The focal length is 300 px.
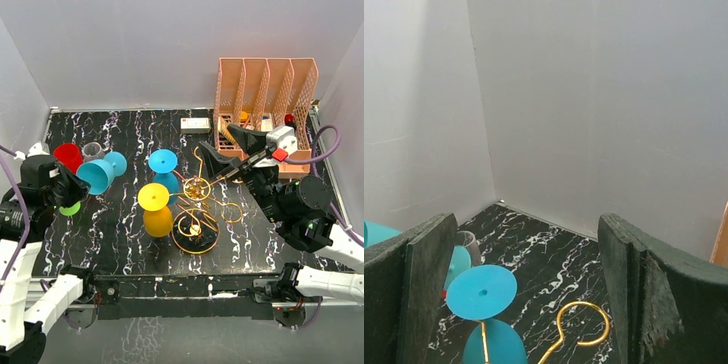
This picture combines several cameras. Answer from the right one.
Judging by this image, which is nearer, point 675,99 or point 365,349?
point 365,349

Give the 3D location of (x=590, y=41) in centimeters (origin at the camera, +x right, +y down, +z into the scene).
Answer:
(10.1, -32.1, 68.3)

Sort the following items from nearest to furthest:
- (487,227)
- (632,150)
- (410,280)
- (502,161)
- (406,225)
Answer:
(410,280) < (632,150) < (406,225) < (487,227) < (502,161)

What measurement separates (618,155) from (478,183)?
494 mm

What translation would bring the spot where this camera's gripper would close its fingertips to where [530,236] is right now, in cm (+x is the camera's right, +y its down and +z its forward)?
(-3.6, 14.3, 73.7)

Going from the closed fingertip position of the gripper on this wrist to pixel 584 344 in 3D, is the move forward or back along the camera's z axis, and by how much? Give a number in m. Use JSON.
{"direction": "forward", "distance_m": 0.422}

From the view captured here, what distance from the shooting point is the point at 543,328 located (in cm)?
60.8

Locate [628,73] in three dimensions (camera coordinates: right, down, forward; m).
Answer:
(0.183, -0.240, 0.661)

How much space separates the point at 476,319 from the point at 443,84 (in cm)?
70.8

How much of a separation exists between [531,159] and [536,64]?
0.281 metres

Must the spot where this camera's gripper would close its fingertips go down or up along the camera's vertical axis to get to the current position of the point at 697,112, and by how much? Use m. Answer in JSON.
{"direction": "up", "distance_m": 0.159}

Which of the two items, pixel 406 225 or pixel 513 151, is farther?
pixel 513 151

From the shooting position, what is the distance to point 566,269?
757mm

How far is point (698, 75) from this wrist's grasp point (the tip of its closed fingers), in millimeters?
580

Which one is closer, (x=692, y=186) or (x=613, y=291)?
(x=613, y=291)

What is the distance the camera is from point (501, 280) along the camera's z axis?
0.326 m

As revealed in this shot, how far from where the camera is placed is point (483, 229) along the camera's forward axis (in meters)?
0.927

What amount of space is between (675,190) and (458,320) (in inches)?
22.29

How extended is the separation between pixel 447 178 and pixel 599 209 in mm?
466

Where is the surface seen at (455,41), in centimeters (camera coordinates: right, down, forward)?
(-25.1, -39.0, 81.9)

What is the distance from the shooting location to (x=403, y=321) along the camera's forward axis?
0.089 meters

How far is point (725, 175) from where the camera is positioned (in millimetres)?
622

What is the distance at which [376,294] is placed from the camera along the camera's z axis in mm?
74

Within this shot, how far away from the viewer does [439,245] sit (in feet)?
0.405

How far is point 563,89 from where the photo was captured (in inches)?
30.27

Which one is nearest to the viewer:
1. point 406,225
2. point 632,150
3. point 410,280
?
point 410,280

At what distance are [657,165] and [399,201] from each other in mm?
672
